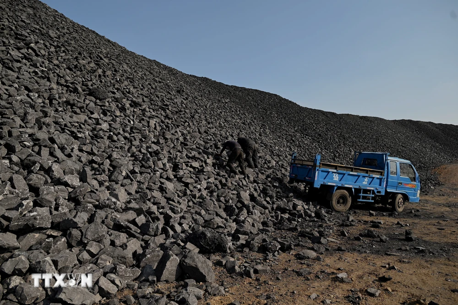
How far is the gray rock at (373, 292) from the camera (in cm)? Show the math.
Edge pixels: (365, 290), (379, 293)
Real size ≈ 23.5 cm
Size in the image = √((379 − 365)² + (293 − 290)²) = 14 px
Focal length ≈ 270 px
Distance = focal length × real size / size in the image = 270 × 23.5 / 14 = 453.2 cm
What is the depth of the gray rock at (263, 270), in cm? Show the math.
Edge pixels: (253, 269), (270, 269)
Real size ≈ 32.0 cm
Size in the image = 270 − 253 = 17 px
Distance = focal length × real size / size in the image = 270 × 32.0 / 17 = 508.2 cm
